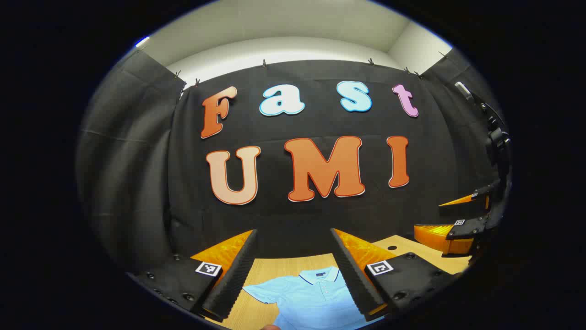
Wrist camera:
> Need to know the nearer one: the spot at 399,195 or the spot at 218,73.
That would be the spot at 399,195.
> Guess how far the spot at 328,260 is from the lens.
Depth: 58.4 cm.
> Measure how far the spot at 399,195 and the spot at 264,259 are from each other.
My estimate is 84.3 cm.
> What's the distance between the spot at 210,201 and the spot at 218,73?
It's about 100.9 cm.
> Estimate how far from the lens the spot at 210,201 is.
66.5 cm from the camera.
